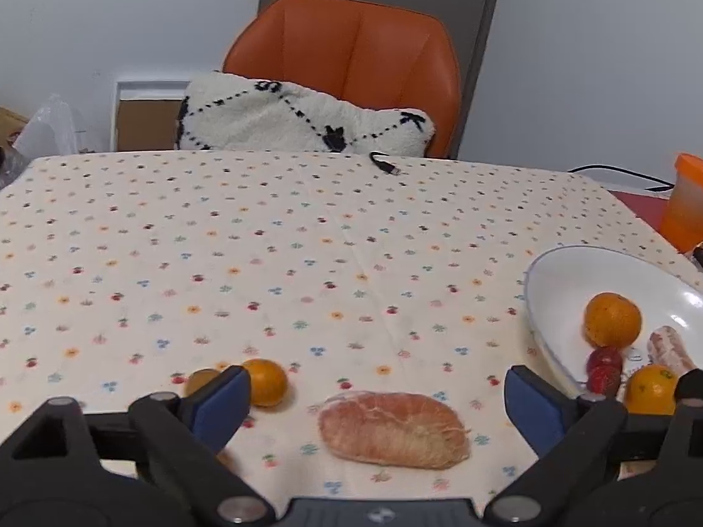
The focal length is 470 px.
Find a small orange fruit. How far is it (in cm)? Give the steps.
Pixel: (266, 381)
Edge pixels: (261, 358), (273, 407)
Span in pixels = √((273 - 261)² + (407 - 358)²) = 50 px
Actual span ≈ 2.5 cm
Distance = focal length · actual span / span in pixels = 470 · 2.5 / 50 = 23.5 cm
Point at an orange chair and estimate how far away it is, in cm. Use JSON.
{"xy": [347, 56], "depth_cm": 90.7}
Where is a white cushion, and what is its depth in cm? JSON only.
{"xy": [303, 122], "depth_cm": 81.1}
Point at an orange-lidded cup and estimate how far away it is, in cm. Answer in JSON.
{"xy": [699, 206], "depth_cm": 46.9}
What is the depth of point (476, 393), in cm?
25.7
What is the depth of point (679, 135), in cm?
93.9
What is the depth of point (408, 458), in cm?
20.4
